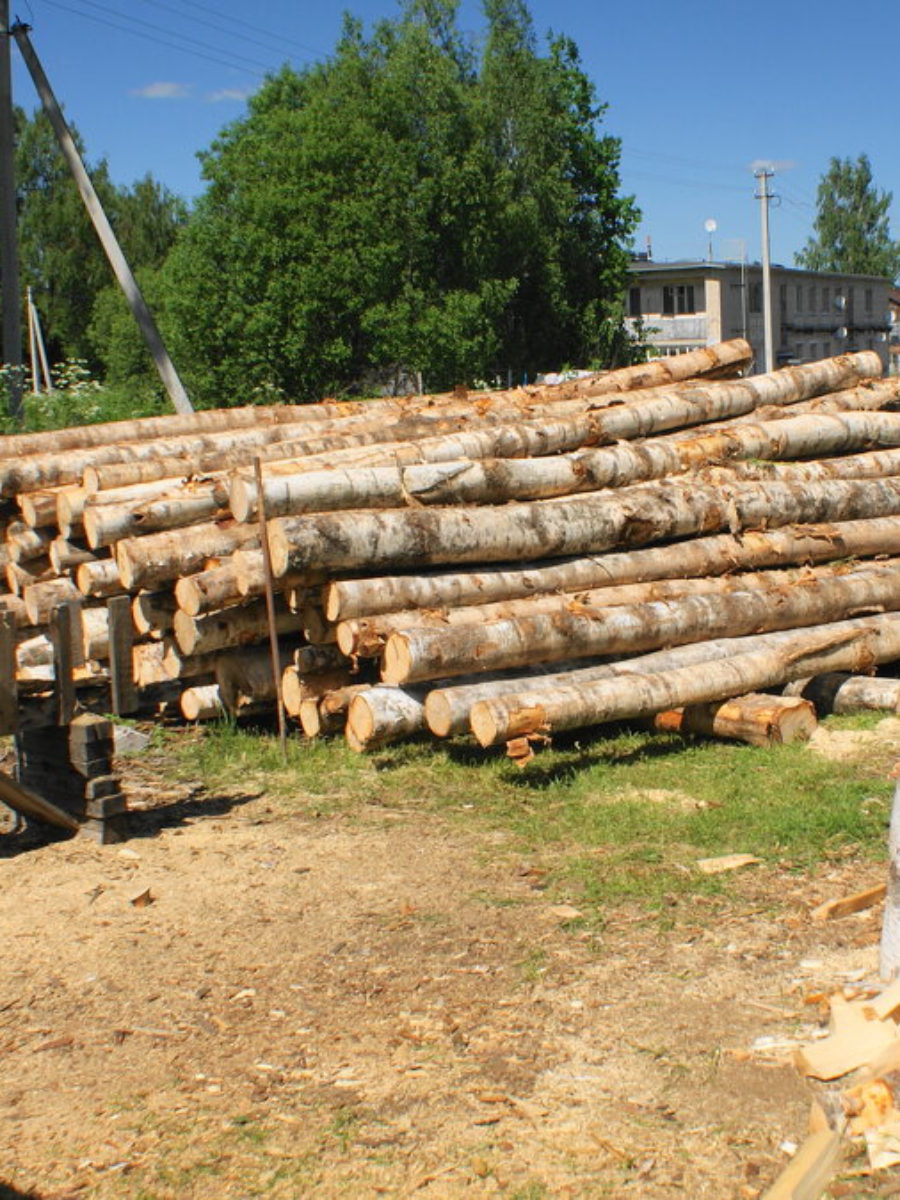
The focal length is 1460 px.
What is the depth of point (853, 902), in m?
6.227
